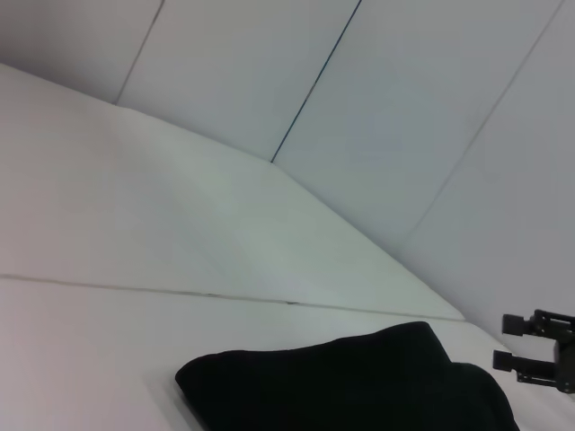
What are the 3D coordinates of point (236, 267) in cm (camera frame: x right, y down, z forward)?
(-4.6, 5.1, 57.3)

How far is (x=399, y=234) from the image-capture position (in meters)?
1.022

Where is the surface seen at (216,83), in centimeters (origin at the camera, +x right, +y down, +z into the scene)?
(-12.1, -25.6, 104.0)

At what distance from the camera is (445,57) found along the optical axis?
3.247 ft

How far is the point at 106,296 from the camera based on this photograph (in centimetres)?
39.2

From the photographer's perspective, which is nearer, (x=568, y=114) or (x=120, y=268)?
(x=120, y=268)

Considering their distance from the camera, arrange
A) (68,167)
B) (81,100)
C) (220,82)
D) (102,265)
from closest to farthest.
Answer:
(102,265) < (68,167) < (81,100) < (220,82)

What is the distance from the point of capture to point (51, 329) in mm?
330

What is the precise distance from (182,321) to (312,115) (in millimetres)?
810

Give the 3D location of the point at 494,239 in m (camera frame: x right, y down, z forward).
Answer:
(0.354, 0.034, 0.914)

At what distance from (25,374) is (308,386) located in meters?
0.213

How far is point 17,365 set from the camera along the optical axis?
0.289 metres

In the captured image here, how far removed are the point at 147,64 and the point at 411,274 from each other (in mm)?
591

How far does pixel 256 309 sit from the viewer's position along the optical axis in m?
0.507

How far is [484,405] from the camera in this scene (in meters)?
0.536

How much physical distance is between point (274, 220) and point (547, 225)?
1.410 ft

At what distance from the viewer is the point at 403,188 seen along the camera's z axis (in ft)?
3.361

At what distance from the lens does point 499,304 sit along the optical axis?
2.940 ft

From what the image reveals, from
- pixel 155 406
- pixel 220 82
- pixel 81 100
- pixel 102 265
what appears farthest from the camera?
pixel 220 82

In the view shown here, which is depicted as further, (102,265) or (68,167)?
(68,167)

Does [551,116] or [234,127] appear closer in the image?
[551,116]

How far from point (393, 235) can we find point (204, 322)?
2.160ft

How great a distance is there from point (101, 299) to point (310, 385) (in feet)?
0.563
